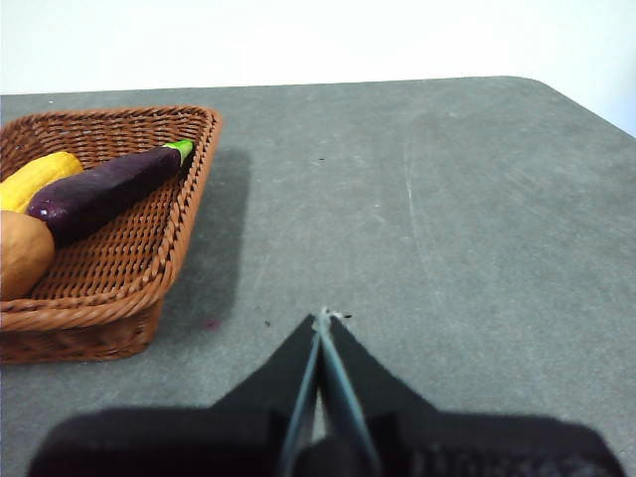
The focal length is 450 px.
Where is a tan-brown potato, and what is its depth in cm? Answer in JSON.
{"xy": [20, 253], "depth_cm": 26.0}
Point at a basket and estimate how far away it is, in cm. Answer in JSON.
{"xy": [150, 269], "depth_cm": 23.4}
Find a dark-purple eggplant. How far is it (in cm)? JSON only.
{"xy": [104, 194], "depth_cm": 33.7}
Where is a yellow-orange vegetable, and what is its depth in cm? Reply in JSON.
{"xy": [35, 179], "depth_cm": 34.4}
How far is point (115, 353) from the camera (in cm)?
26.0
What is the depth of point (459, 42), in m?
0.700
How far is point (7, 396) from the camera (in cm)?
24.5
